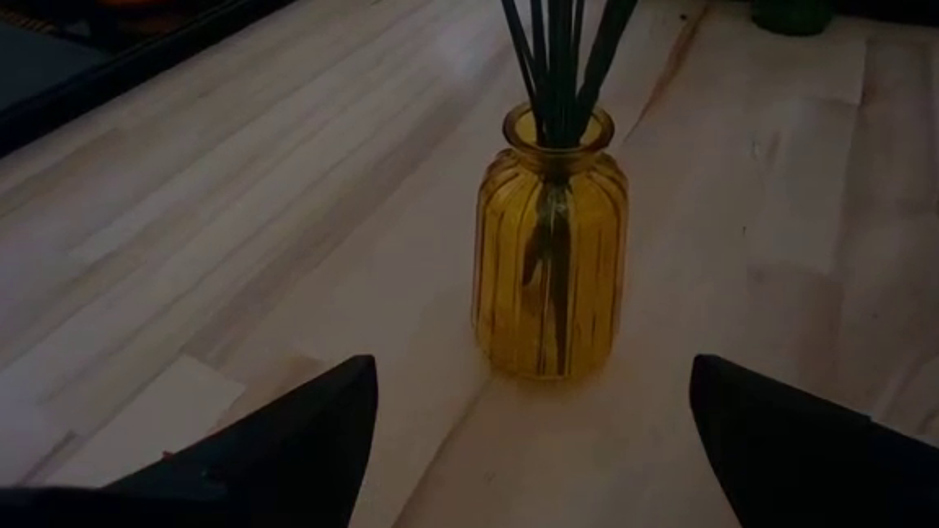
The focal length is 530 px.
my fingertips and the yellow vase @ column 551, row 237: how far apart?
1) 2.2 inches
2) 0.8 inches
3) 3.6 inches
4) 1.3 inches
3) 3.6 inches
